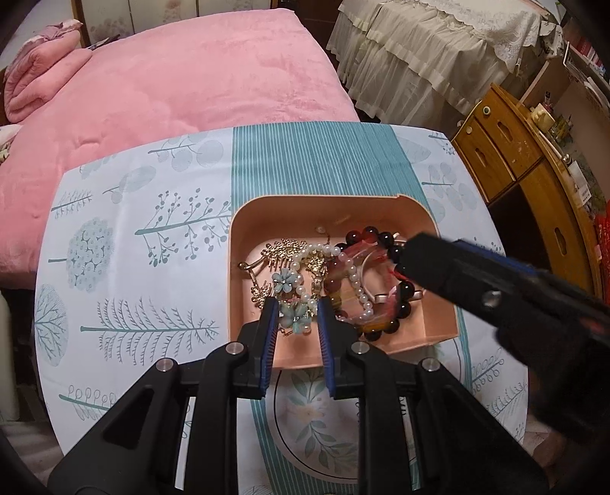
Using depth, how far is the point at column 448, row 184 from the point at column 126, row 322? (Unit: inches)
16.7 in
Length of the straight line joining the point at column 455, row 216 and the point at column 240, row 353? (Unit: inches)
11.8 in
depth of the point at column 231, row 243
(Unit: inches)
6.5 in
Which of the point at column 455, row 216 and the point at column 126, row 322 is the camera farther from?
The point at column 455, row 216
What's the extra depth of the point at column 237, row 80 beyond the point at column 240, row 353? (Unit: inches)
17.8 in
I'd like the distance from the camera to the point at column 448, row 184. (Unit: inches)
11.1 in
